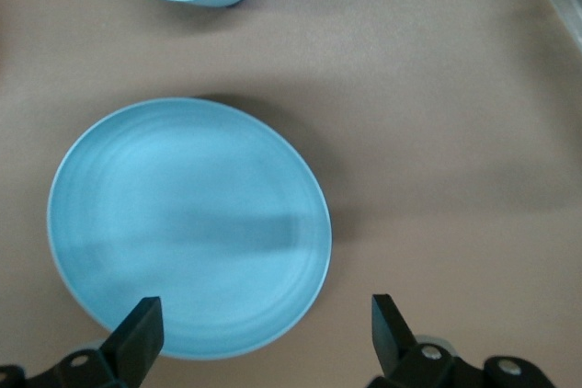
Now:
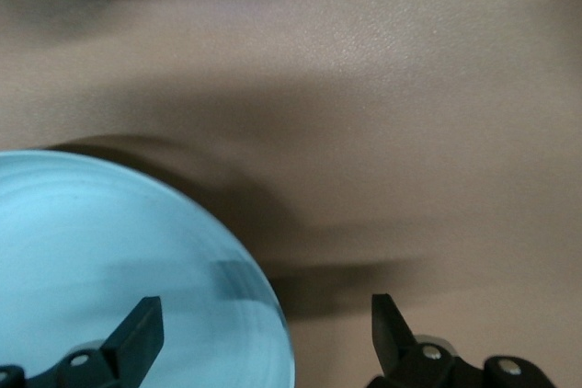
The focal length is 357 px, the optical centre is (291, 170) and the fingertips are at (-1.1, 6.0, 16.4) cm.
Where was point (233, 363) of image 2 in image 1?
[285, 256]
